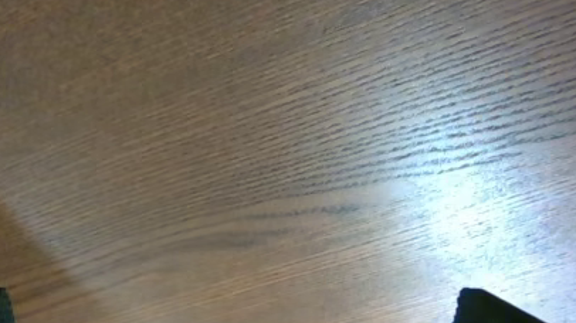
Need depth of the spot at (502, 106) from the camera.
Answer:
20.8 cm
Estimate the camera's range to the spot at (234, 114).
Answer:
19.3 cm
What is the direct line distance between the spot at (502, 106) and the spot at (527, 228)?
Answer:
7.2 cm
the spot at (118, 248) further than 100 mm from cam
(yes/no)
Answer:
yes
